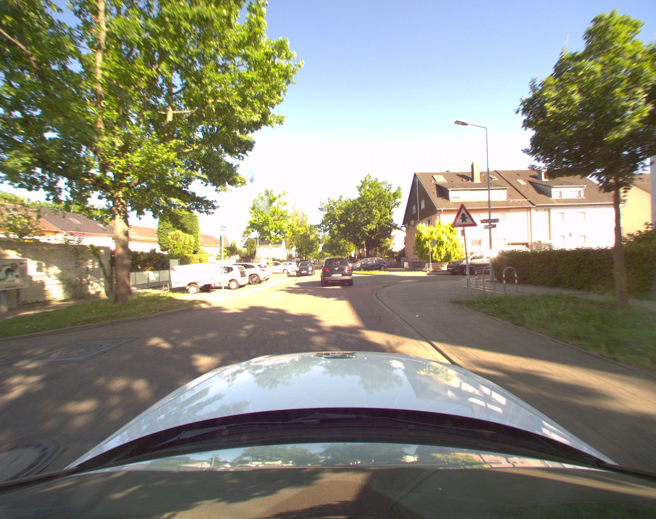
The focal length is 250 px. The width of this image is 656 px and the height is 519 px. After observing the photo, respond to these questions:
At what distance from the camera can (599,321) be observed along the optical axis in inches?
184

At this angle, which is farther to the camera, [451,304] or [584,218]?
[584,218]

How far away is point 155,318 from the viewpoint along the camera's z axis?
23.8ft

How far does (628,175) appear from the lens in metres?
5.09

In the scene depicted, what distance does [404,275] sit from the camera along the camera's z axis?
21.5m

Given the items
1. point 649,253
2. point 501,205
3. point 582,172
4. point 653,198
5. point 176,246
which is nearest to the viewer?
point 582,172

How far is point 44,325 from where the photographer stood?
6329 millimetres

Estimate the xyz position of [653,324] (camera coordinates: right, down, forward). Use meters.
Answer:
(5.55, 1.13, 4.25)

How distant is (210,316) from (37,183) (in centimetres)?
664

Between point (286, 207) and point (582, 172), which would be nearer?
point (582, 172)

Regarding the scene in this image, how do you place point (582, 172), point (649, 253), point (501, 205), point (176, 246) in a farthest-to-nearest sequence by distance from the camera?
point (501, 205) > point (176, 246) > point (649, 253) > point (582, 172)

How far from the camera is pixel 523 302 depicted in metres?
6.33

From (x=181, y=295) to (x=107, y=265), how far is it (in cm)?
526

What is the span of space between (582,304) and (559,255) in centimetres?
460

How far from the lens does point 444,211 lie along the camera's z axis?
28.0 m

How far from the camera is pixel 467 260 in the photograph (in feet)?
63.2

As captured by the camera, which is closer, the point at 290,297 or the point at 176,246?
the point at 290,297

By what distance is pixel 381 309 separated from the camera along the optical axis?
7527 mm

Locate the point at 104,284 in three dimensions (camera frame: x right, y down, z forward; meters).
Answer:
(-11.64, 1.32, 12.53)

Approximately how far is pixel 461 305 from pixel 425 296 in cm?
212

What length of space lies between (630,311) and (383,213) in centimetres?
3039

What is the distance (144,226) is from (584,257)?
187 feet

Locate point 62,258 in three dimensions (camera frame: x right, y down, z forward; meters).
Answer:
(-11.71, 0.03, 10.63)
